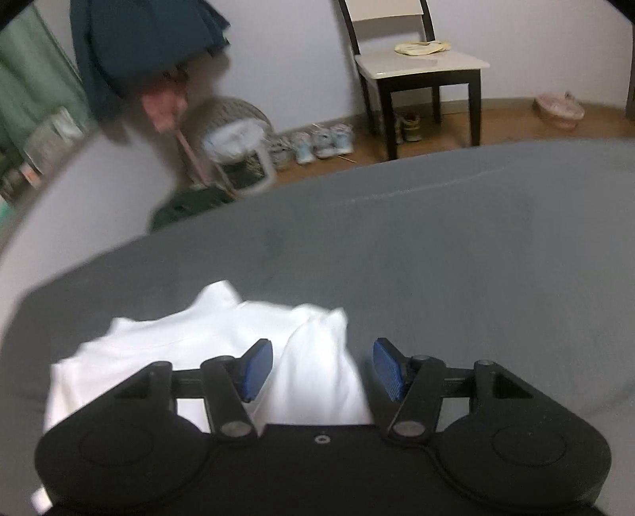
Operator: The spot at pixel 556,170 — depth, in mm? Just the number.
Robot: 242
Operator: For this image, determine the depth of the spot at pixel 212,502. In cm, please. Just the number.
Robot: 3.8
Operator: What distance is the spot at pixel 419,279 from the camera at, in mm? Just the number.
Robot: 211
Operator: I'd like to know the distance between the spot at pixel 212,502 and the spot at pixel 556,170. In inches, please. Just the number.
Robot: 15.0
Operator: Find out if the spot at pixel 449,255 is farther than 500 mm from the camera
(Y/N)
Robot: N.
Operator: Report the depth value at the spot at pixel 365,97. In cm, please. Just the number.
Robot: 119.6
